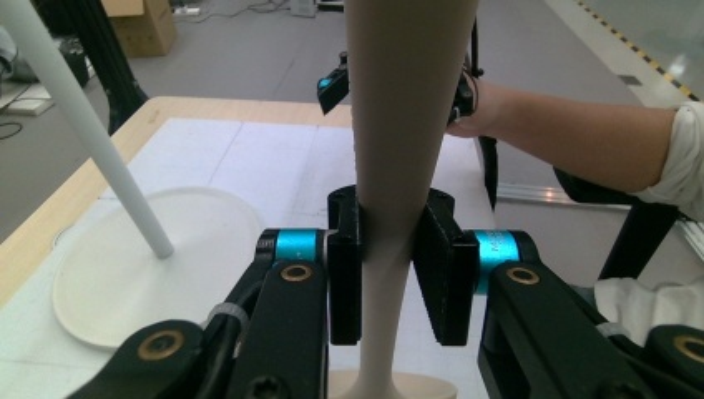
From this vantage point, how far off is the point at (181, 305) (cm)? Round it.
34 centimetres
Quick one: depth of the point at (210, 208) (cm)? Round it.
43 centimetres
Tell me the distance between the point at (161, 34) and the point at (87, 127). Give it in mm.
2308 millimetres
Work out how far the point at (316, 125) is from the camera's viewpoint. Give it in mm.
587 millimetres
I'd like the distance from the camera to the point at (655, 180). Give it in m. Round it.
0.40 metres
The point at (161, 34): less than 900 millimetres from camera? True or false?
False
